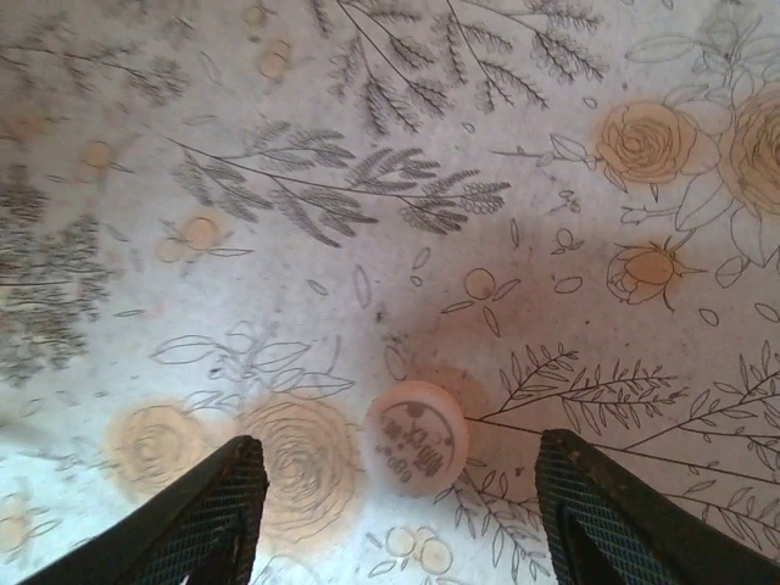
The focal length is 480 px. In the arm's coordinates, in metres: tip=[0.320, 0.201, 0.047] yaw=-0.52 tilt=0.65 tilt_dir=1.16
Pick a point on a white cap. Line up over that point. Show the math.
White cap: at (416, 435)
Spot straight below the gripper: (411, 437)
Gap right in the picture ≈ 0.001 m
Gap up in the picture ≈ 0.000 m
Picture right, in the arm's axes = (cos(yaw), sin(yaw)) = (cos(-0.52), sin(-0.52)) = (0.868, -0.497)
Picture up, in the arm's axes = (-sin(yaw), cos(yaw)) = (0.497, 0.868)
Move = gap right × picture right + gap up × picture up = 0.001 × (0.868, -0.497) + 0.000 × (0.497, 0.868) = (0.001, 0.000) m
Target = tip + move = (0.320, 0.201) + (0.001, 0.000) = (0.321, 0.201) m
Length of the move = √(0.001² + 0.000²) = 0.001 m
Lined up before moving (within 0.02 m)? 0.001 < 0.02, so yes
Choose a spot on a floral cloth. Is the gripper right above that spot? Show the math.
Floral cloth: at (366, 183)
Spot straight below the gripper: (411, 437)
Gap right in the picture ≈ -0.013 m
Gap up in the picture ≈ 0.075 m
Picture right, in the arm's axes = (cos(yaw), sin(yaw)) = (cos(-0.52), sin(-0.52)) = (0.868, -0.497)
Picture up, in the arm's axes = (-sin(yaw), cos(yaw)) = (0.497, 0.868)
Move = gap right × picture right + gap up × picture up = -0.013 × (0.868, -0.497) + 0.075 × (0.497, 0.868) = (0.026, 0.072) m
Target = tip + move = (0.320, 0.201) + (0.026, 0.072) = (0.346, 0.273) m
Length of the move = √(0.026² + 0.072²) = 0.077 m
Lined up (within 0.02 m)? 0.077 ≥ 0.02, so no
